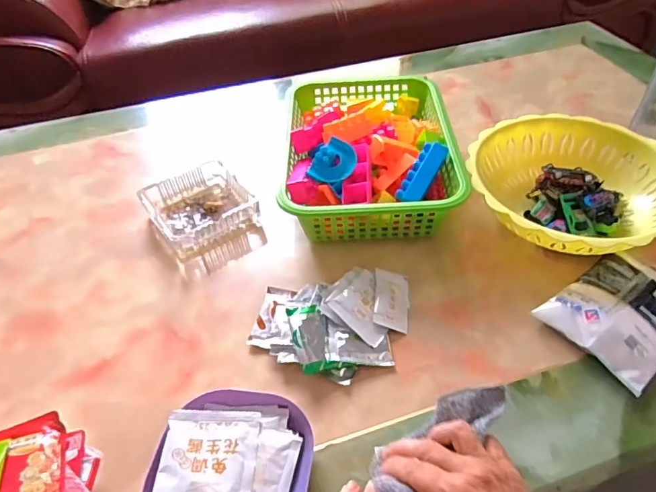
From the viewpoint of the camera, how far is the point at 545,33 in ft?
3.135

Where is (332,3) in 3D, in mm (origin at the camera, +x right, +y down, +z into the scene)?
(13, -662, 1303)

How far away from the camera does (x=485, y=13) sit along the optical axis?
1.298m

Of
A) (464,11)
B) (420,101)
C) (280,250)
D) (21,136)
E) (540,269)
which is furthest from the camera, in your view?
(464,11)

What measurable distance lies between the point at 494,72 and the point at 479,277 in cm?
48.9

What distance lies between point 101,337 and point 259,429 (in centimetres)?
22.3

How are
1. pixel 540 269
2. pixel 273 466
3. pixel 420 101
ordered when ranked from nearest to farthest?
pixel 273 466, pixel 540 269, pixel 420 101

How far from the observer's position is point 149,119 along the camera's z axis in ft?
2.721

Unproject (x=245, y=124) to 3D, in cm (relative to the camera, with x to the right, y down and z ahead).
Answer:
(-14.2, -21.2, 83.2)

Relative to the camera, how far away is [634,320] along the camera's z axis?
0.454 metres

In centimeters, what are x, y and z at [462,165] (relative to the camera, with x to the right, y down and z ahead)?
(16.2, -9.7, 56.9)

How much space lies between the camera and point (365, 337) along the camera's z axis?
0.480 meters

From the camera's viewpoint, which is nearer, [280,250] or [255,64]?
[280,250]

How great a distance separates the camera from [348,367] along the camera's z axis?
0.467m

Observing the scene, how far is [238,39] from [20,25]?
0.516 m

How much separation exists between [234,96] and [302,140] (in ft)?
1.083

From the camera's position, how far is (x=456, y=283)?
0.545m

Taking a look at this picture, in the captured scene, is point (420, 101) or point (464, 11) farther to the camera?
point (464, 11)

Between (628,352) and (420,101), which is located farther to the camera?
(420,101)

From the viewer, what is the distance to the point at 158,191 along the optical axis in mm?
639

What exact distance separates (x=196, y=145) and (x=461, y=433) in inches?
23.71

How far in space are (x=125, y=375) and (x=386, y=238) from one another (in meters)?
0.324

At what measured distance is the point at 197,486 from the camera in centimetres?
38.1
